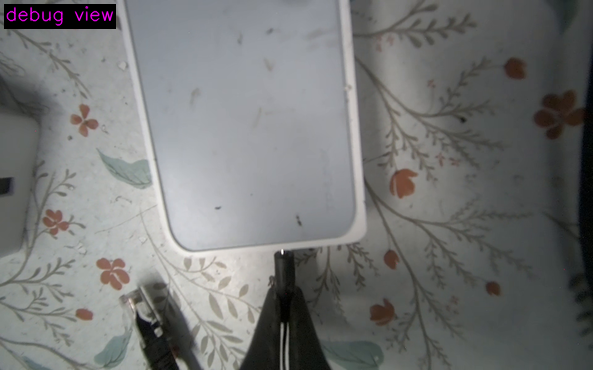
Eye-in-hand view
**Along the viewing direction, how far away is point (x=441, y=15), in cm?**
7.7 centimetres

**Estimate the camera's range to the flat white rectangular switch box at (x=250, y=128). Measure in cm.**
7.2 centimetres

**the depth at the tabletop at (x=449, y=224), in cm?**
8.7 centimetres

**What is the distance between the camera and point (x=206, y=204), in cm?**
7.5 centimetres

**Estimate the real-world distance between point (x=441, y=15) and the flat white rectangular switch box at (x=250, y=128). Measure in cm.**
8.1 centimetres

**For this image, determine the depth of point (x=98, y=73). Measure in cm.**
9.0 centimetres

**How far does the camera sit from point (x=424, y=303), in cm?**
9.2 centimetres

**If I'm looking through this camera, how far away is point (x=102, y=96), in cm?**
9.1 centimetres

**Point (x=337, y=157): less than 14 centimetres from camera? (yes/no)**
Yes

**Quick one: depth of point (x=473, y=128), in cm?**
8.1 centimetres

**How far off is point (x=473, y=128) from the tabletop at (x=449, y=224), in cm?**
3.7 centimetres

